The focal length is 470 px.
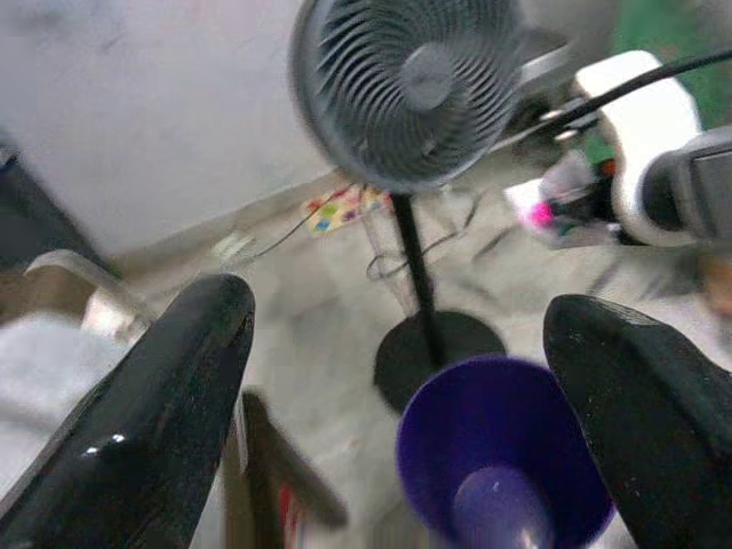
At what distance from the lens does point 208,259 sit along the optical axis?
1417 millimetres

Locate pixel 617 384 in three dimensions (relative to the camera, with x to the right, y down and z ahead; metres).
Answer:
(0.041, 0.019, 0.078)

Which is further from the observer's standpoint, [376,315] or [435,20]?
[376,315]

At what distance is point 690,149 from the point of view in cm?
23.5

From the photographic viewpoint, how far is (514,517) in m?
0.78

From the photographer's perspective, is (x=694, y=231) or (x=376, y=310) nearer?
(x=694, y=231)

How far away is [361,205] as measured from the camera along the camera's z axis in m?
1.43

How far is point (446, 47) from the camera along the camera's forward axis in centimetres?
48.1

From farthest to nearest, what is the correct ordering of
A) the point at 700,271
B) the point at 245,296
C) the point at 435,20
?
the point at 700,271
the point at 435,20
the point at 245,296

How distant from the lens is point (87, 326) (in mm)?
321

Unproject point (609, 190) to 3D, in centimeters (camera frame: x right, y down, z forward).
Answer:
(15.5, -5.4, 30.0)

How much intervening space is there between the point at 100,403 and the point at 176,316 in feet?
0.07

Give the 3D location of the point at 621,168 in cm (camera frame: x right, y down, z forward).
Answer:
(14.6, -6.1, 26.9)

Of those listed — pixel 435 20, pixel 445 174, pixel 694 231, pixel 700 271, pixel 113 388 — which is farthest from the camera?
pixel 700 271

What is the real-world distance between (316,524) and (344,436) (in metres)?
0.17

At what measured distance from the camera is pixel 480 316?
1.07m

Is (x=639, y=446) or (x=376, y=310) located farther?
(x=376, y=310)

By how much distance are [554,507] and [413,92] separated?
67.2 cm

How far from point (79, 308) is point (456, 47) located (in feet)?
1.40

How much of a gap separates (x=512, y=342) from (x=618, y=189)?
2.530ft

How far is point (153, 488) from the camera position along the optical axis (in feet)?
0.20

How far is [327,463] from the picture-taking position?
3.002 ft

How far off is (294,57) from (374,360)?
70.0cm
